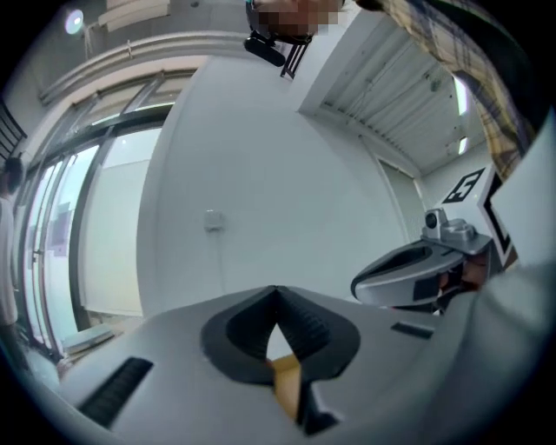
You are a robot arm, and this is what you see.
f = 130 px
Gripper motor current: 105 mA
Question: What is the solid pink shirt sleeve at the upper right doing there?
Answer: The sleeve at the upper right is plaid, not solid pink.

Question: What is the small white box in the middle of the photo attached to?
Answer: The small white box is on the pale wall.

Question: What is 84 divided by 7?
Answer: 12

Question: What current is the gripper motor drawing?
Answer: The gripper motor is drawing 105 mA.

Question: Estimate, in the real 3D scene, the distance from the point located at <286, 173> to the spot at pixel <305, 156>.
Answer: ~12.0 in

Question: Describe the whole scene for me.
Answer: This is a wide fisheye view of a bright indoor room with pale walls and tall glass windows or doors on the left. A black gripper tip is at the bottom centre, and another grey and black device is on the right. Part of a person in a plaid shirt can be seen at the top right.

